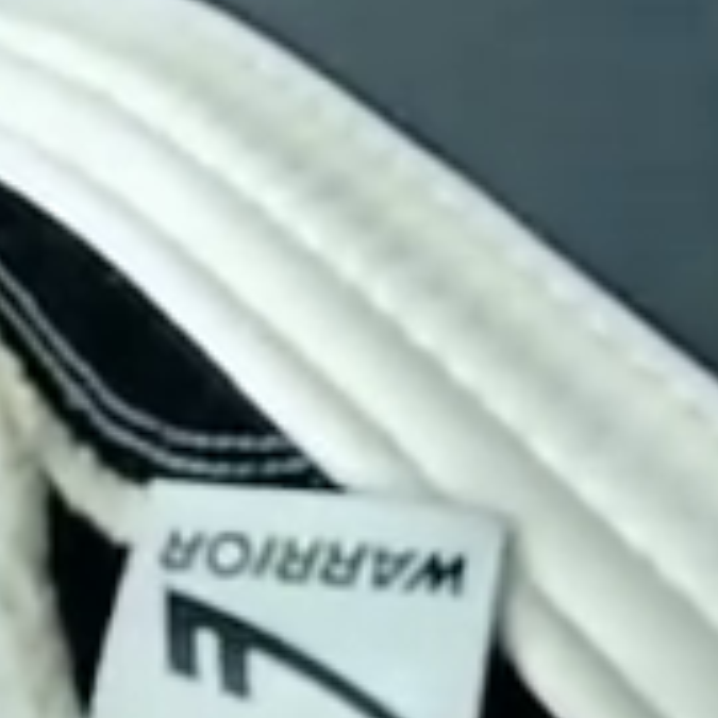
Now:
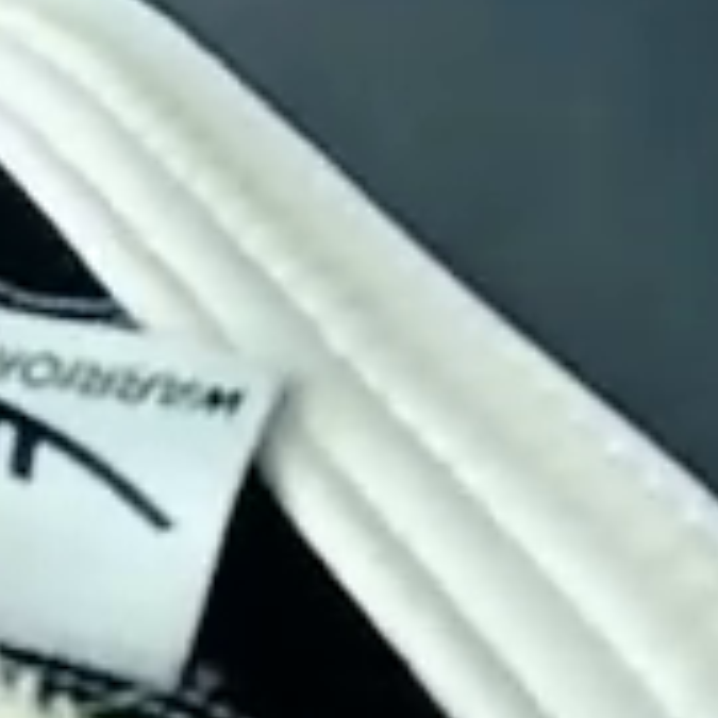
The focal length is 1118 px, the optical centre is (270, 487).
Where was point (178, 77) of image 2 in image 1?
[284, 113]
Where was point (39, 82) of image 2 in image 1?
[126, 148]
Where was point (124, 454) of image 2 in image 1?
[347, 653]
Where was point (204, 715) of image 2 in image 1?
out of view
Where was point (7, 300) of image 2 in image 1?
[159, 440]
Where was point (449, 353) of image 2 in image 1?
[672, 446]
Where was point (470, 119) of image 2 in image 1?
[661, 172]
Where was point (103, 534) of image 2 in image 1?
out of view
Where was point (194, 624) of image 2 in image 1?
out of view
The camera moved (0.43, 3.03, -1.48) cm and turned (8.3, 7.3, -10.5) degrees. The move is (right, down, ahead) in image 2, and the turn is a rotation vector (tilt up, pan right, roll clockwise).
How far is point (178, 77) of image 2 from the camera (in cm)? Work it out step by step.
In image 1: (284, 113)
Lens distortion: too large to triangulate
Depth by eye ≈ 14.5 cm
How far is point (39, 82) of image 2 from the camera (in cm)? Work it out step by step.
In image 1: (126, 148)
Lens distortion: too large to triangulate
Depth by eye ≈ 14.6 cm
